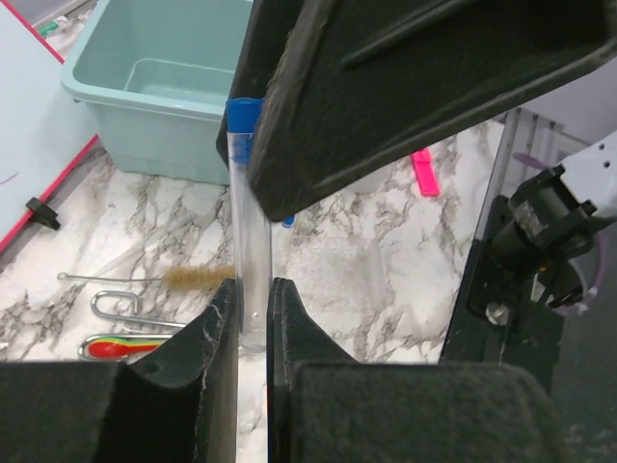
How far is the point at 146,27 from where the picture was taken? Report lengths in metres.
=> Its depth is about 0.531 metres.
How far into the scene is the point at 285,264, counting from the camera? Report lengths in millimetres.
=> Estimated at 490 millimetres.
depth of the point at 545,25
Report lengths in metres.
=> Roughly 0.091 metres.
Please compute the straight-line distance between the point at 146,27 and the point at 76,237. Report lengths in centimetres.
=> About 28.8 centimetres.
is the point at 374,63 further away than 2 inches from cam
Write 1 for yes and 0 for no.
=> 1
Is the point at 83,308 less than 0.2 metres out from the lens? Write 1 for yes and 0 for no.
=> 0
